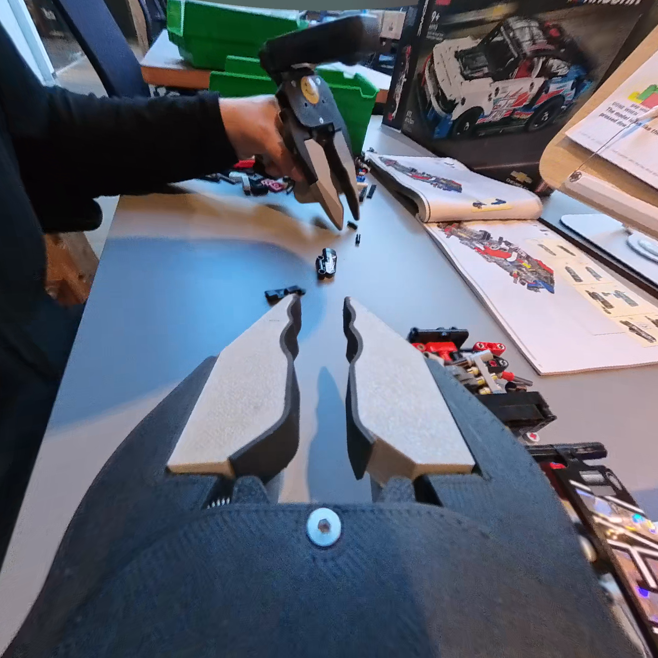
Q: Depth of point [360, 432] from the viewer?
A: That's 71 mm.
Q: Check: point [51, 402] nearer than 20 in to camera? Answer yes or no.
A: Yes.
